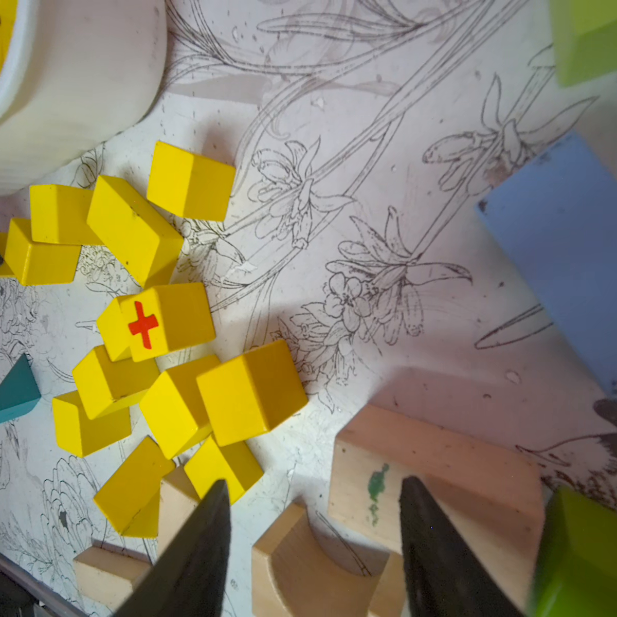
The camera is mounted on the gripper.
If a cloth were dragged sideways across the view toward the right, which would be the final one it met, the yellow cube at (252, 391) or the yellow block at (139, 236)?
the yellow cube
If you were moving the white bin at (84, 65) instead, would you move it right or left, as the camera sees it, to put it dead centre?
right
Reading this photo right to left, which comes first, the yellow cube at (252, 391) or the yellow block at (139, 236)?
the yellow cube
